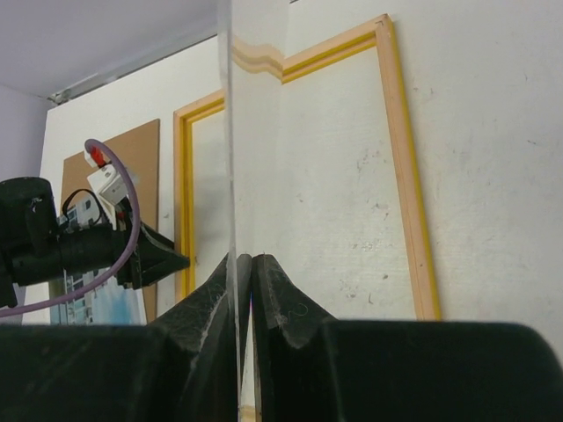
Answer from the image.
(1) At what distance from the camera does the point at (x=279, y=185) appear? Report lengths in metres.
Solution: Around 0.485 metres.
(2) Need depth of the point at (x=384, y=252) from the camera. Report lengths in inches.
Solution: The depth is 15.8 inches.
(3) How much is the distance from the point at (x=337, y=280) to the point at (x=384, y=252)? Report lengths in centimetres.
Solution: Roughly 6.0 centimetres.
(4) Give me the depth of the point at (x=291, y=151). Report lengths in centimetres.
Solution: Its depth is about 48.4 centimetres.
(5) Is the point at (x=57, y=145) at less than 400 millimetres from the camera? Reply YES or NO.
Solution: NO
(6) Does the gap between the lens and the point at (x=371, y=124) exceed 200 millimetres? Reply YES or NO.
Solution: YES
